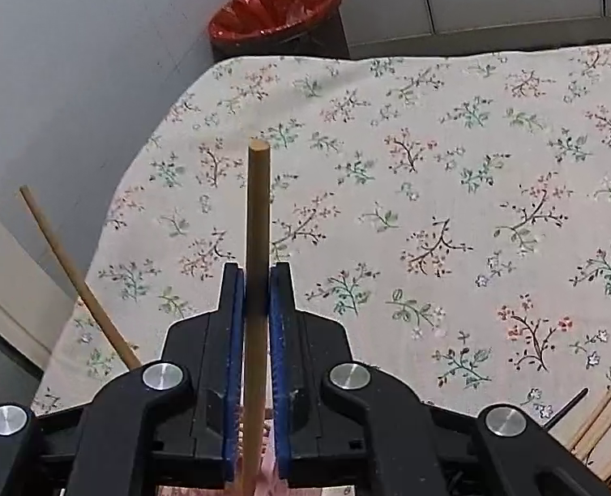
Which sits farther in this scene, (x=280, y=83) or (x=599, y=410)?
(x=280, y=83)

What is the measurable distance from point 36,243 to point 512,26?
97.3cm

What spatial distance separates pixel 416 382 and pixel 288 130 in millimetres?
309

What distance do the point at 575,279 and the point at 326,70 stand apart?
0.366 metres

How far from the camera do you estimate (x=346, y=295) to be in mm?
375

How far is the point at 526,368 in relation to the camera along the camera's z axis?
29.4 centimetres

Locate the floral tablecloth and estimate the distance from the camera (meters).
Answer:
[542,194], 0.369 meters

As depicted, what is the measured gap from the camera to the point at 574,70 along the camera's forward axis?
43.8 centimetres

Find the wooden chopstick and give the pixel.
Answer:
(257, 275)

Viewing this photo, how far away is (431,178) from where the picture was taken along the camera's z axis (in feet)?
1.374

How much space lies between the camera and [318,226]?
424mm

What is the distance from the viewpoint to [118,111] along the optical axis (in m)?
0.671

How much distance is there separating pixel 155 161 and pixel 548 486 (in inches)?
19.91

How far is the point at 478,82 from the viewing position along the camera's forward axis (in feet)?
1.543

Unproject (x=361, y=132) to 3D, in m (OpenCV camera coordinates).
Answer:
(0.056, -0.112, 0.482)

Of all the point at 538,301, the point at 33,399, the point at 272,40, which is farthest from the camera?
the point at 272,40

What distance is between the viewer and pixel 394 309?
0.355 meters

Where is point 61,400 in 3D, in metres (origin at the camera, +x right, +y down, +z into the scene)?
(-0.199, 0.138, 0.375)

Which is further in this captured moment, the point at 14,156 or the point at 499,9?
the point at 499,9
